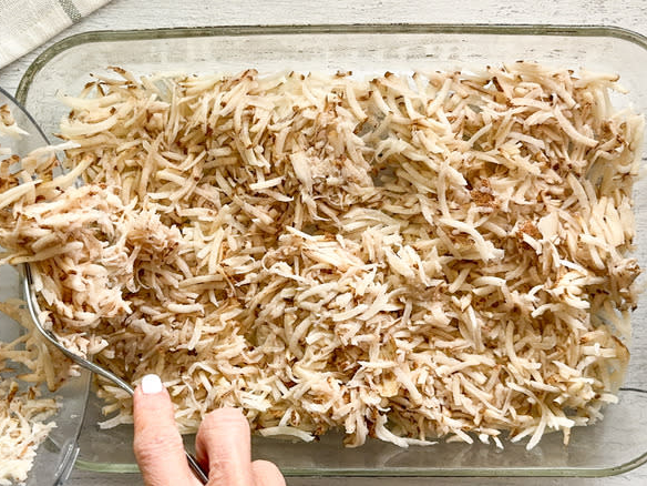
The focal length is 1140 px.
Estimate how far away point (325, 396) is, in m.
0.57
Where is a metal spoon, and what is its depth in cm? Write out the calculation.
Location: (86, 363)
Opposite edges: (22, 281), (206, 483)
Apparent span = sqrt((206 - 22)^2 + (483 - 281)^2) = 273 px
True span ≈ 12.9 cm
Distance = focal length * true span / apparent span = 1140 * 12.9 / 273 = 53.9 cm
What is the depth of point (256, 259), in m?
0.59
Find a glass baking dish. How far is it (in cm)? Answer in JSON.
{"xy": [460, 48], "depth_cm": 59.4}
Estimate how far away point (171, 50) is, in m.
0.59
